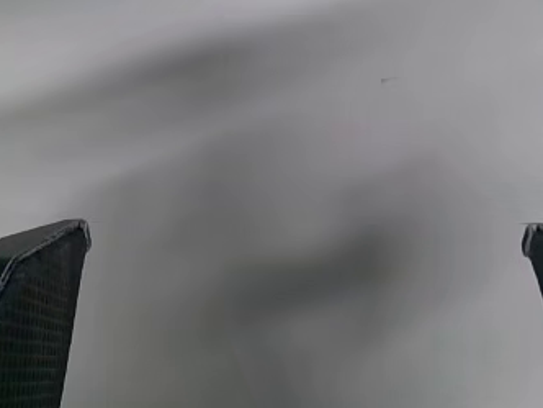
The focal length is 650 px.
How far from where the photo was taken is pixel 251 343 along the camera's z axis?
16.1cm

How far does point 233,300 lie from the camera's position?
0.17 meters

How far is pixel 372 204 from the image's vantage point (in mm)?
195

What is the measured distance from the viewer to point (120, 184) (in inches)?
6.84

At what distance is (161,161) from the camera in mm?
182

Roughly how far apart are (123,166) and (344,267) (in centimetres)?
6.7

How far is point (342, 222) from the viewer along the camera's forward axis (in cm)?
19.0

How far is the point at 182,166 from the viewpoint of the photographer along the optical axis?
0.601 ft

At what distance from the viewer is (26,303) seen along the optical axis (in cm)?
7.4

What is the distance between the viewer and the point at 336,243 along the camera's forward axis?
18.5cm

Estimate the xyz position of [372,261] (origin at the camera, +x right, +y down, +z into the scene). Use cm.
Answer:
(2.8, 1.6, 18.4)

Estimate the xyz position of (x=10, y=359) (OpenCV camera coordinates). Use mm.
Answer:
(-29, 17, 68)

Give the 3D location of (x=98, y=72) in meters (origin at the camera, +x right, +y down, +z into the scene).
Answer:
(-0.052, -0.039, 0.188)
